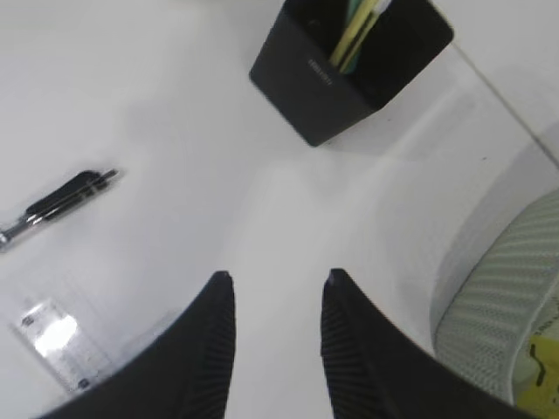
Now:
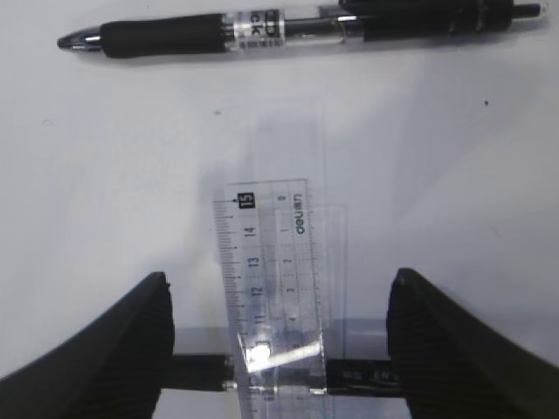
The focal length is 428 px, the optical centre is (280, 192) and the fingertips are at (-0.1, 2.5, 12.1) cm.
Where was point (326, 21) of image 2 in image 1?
[23, 223]
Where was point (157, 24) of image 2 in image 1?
out of view
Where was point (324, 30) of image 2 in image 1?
[24, 227]
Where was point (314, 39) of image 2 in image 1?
[23, 233]
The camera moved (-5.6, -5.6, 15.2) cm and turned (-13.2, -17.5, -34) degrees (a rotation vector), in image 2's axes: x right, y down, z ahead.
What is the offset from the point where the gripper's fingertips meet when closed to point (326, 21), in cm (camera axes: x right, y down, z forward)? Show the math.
Same point in image 1: (23, 223)
Lens distortion: small
With the camera's turn undone = (23, 223) rotated by (13.2, 17.5, 34) degrees = (215, 28)
Shift in x = 215 - 326 = -111 px
Pixels from centre = 215 - 280 = -65 px
Depth = (focal length × move right - pixels from centre × move ahead) / shift = (428 × (-5.6) - (-65) × 15.2) / (-111) = (-2396.8 - (-988)) / (-111) = -1408.8 / (-111) = 12.7 cm
Right of the camera = (x - centre x) × depth / focal length = (326 - 280) × 12.7 / 428 = 1.4 cm
Down from the camera = (y - centre y) × depth / focal length = (21 - 192) × 12.7 / 428 = -5.1 cm
Offset = (right, down, depth) - fingertips = (1.4, -5.1, 12.7) - (-0.1, 2.5, 12.1) = (1.5, -7.6, 0.6) cm
Between the fingers? no
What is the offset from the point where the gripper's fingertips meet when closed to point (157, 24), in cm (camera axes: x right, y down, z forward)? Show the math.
Same point in image 1: out of view, so can't triangulate
Estimated depth ≈ 13.4 cm
Right of the camera = (x - centre x) × depth / focal length = (157 - 280) × 13.4 / 428 = -3.9 cm
Down from the camera = (y - centre y) × depth / focal length = (24 - 192) × 13.4 / 428 = -5.3 cm
Offset = (right, down, depth) - fingertips = (-3.9, -5.3, 13.4) - (-0.1, 2.5, 12.1) = (-3.8, -7.8, 1.3) cm
Between the fingers? no
